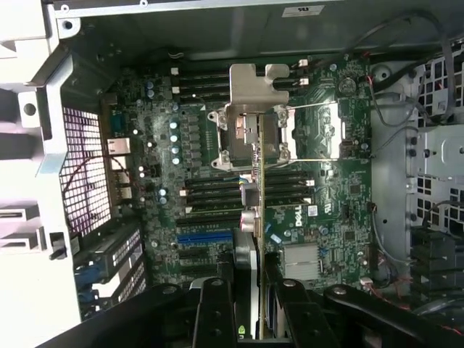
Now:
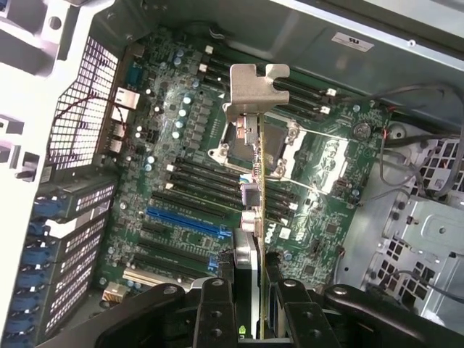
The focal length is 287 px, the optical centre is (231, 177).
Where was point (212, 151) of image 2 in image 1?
[214, 162]
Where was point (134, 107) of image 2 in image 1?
[128, 151]
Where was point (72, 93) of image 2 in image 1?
[70, 163]
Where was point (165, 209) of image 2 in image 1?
[193, 231]
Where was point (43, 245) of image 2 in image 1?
[97, 308]
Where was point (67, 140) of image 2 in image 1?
[81, 206]
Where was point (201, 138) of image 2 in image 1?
[200, 153]
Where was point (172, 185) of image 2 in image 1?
[191, 207]
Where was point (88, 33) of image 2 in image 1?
[62, 105]
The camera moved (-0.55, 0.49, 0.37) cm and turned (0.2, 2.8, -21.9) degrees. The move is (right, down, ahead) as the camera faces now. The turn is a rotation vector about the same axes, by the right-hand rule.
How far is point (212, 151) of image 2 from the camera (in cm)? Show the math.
Match in image 1: (214, 162)
Lens distortion: small
With the camera's turn undone = (214, 162) rotated by (-0.2, -2.8, 21.9) degrees = (207, 155)
Parallax in x = 207 - 212 = -5 px, too small to triangulate
Depth ≈ 33.7 cm
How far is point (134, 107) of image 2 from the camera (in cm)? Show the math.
Match in image 1: (128, 151)
Lens distortion: small
With the camera's turn undone = (128, 151) rotated by (-0.2, -2.8, 21.9) degrees = (130, 112)
Parallax in y = 112 - 107 = 5 px, too small to triangulate
Depth ≈ 29.9 cm
